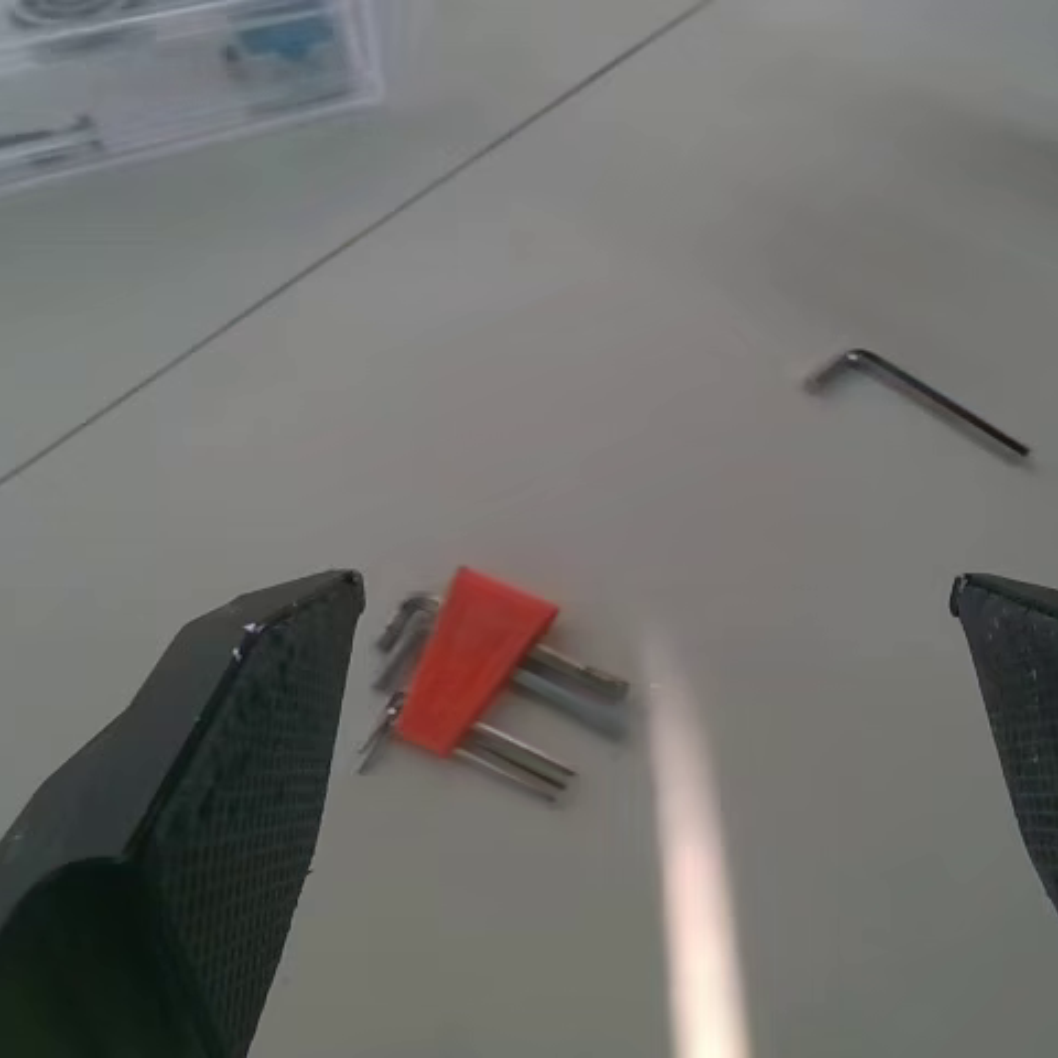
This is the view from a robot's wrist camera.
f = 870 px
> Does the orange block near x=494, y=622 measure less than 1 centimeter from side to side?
no
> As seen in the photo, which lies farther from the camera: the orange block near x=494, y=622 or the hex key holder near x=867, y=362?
Farther: the hex key holder
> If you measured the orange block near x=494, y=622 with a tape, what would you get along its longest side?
Around 1.9 inches, longest side.
